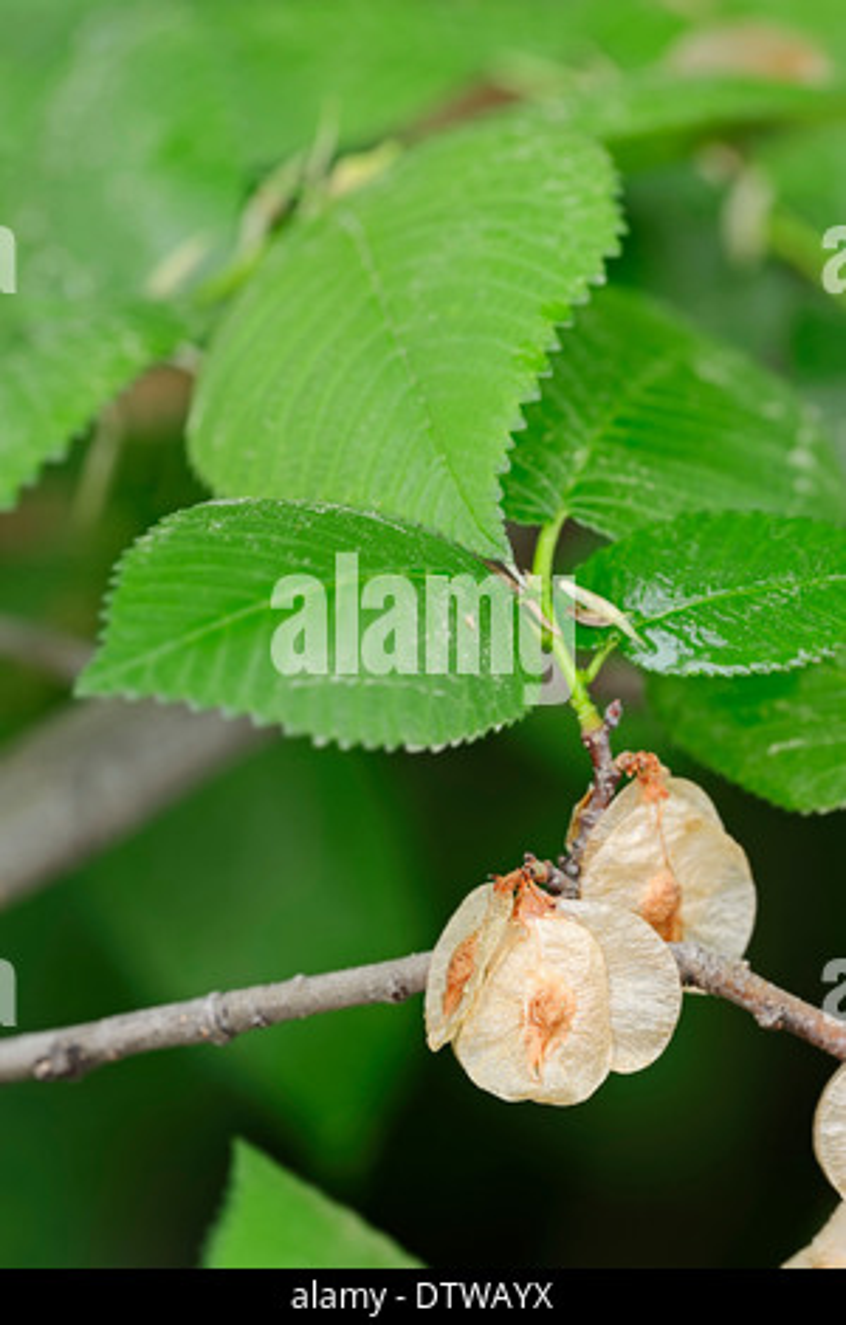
> To grasp the green leaf seen at (232,627), what opening width is needed? [millimetres] A rough figure will do. Just the number.
16
> To grasp the cluster of samaras seen at (590,948), what opening width is needed? [millimetres] A rough figure will do. Just the number.
16
> Tell me how far into the scene the leaf stem seen at (556,638) sits, measured from the camera. [millimetres] A rough figure will do. Just the number.
200
> What's the span of the cluster of samaras seen at (590,948) along its longest direction? [millimetres] A rough figure will do. Just the number.
25
